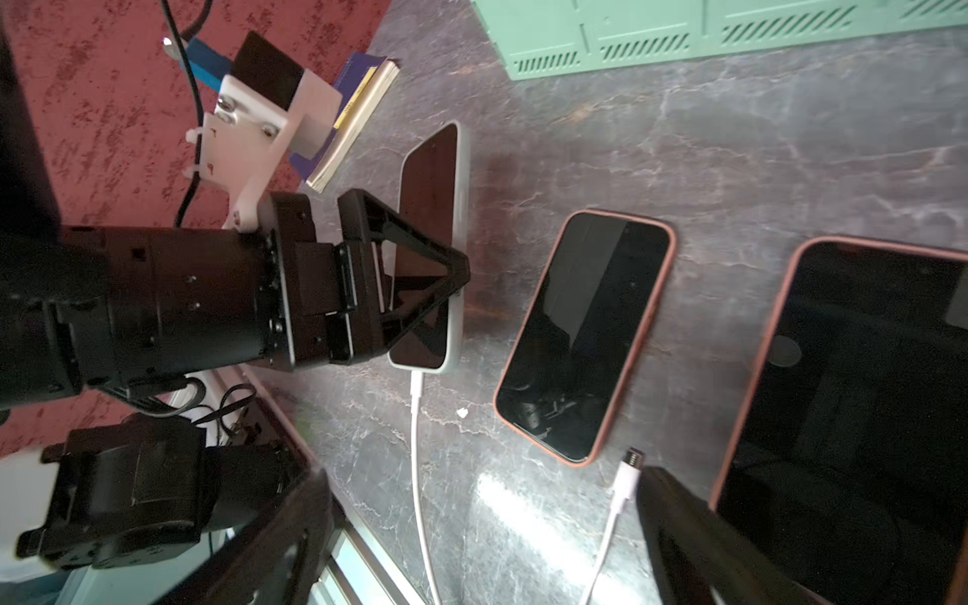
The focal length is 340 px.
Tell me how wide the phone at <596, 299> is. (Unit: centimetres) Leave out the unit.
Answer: 7.4
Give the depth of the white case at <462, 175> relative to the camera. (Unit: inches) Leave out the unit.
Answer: 8.4
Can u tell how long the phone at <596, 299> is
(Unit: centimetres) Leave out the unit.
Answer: 15.3
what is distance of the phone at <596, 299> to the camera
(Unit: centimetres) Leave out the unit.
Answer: 22.3
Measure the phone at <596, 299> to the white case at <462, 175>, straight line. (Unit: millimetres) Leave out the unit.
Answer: 114
